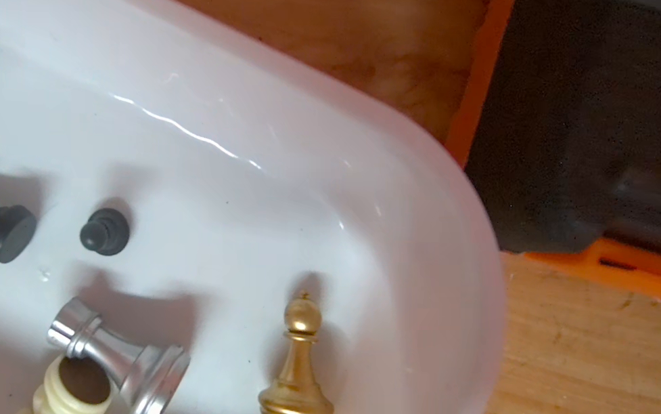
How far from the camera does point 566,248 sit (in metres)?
0.134

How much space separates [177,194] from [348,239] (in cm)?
6.2

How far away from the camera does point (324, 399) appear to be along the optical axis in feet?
0.496

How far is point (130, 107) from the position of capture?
0.497 feet

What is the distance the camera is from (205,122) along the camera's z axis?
6.18 inches

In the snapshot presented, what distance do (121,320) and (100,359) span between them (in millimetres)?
18

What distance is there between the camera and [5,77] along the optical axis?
14.1cm

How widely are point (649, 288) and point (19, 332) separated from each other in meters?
0.194

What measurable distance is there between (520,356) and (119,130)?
0.543ft

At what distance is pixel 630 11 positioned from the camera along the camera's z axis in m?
0.130

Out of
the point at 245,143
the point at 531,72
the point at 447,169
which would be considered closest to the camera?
the point at 447,169

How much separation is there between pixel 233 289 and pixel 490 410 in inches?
4.16

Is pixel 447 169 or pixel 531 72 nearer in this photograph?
pixel 447 169

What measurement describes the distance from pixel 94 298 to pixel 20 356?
0.037m

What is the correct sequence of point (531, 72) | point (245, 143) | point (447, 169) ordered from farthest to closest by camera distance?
point (245, 143) → point (531, 72) → point (447, 169)

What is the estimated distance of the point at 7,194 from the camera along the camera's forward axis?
0.142 meters

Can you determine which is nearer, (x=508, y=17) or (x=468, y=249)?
(x=468, y=249)

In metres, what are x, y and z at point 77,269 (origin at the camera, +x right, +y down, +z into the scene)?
(-0.091, 0.020, 0.148)

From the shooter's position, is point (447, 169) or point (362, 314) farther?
point (362, 314)

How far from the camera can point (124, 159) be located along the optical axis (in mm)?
151

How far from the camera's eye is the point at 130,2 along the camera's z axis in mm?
94

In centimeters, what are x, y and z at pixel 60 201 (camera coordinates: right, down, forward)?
(-9.6, -0.3, 14.6)

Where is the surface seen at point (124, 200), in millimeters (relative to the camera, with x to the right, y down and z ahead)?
(-73, -3, 151)
